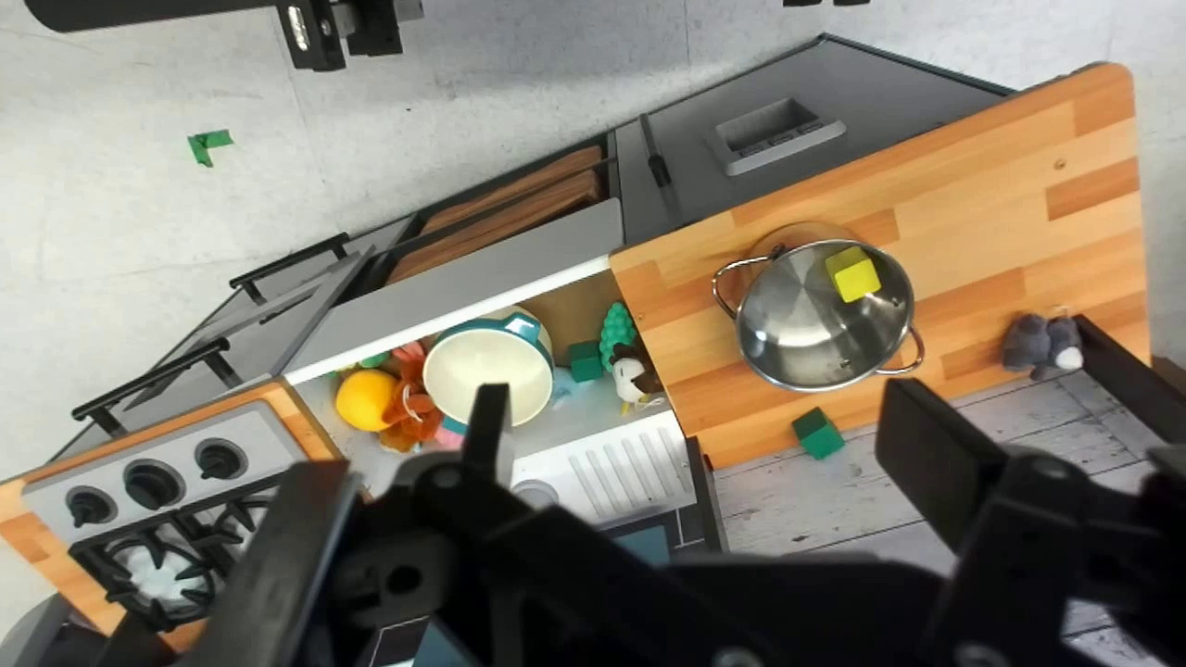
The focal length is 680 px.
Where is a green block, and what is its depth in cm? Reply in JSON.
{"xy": [817, 434], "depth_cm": 63.0}
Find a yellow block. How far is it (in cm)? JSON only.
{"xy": [850, 265], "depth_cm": 54.0}
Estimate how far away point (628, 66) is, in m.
1.048
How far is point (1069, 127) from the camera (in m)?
0.511
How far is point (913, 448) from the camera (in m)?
0.146
